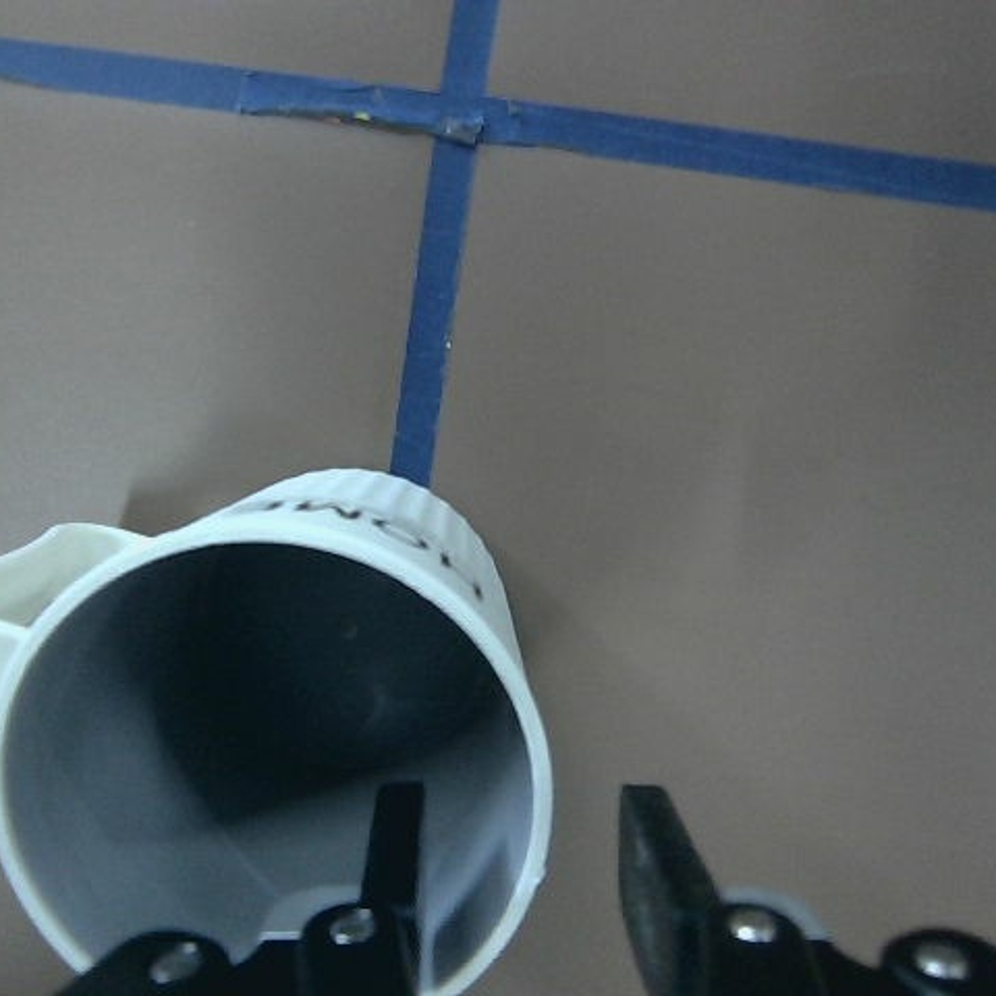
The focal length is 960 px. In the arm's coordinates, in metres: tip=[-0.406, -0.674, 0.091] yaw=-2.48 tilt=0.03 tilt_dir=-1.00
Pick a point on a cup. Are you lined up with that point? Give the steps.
Cup: at (175, 808)
Spot straight below the gripper: (520, 846)
Error right in the image ≈ -0.063 m
Error up in the image ≈ -0.001 m
Image right, in the arm's axes = (cos(yaw), sin(yaw)) = (cos(-2.48), sin(-2.48)) = (-0.789, -0.614)
Image up, in the arm's axes = (-sin(yaw), cos(yaw)) = (0.614, -0.789)
Move = error right · image right + error up · image up = -0.063 · (-0.789, -0.614) + (-0.001) · (0.614, -0.789) = (0.049, 0.039) m
Goal = tip + move = (-0.406, -0.674) + (0.049, 0.039) = (-0.357, -0.635) m
Distance to move = √(0.049² + 0.039²) = 0.063 m
Lined up (within 0.02 m)? 0.063 ≥ 0.02, so no
